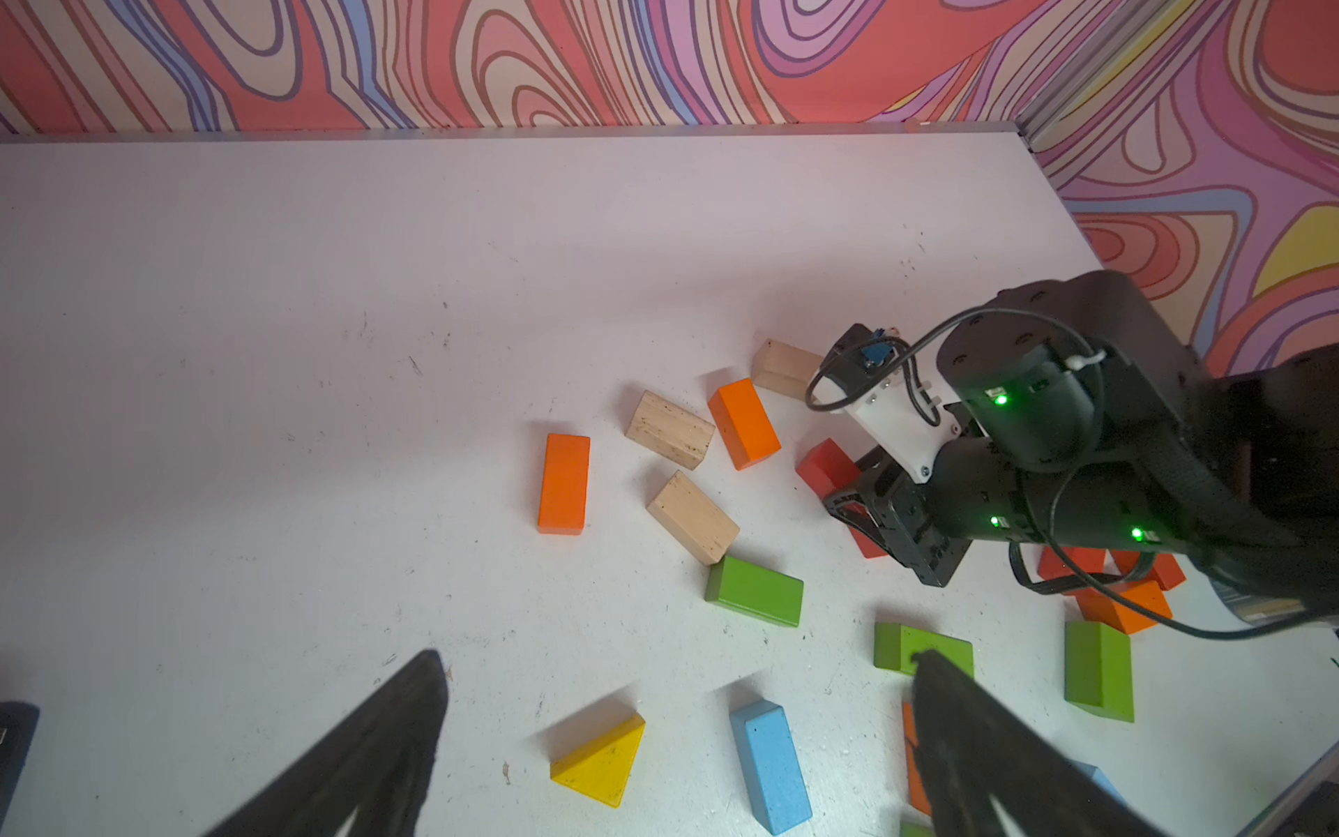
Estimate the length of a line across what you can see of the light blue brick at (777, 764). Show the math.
Real size: about 3.4 cm
Edge pixels: (743, 774), (797, 759)
Size in pixels = sqrt((797 - 743)^2 + (774 - 759)^2) = 56 px
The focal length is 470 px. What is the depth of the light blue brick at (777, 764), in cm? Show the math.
Depth = focal length * real size / size in pixels = 470 * 3.4 / 56 = 28.5 cm
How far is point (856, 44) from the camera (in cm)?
51.3
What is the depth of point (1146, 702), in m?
0.39
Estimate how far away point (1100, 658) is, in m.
0.36
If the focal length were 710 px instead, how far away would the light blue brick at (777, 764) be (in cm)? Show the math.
Depth = focal length * real size / size in pixels = 710 * 3.4 / 56 = 43.1 cm
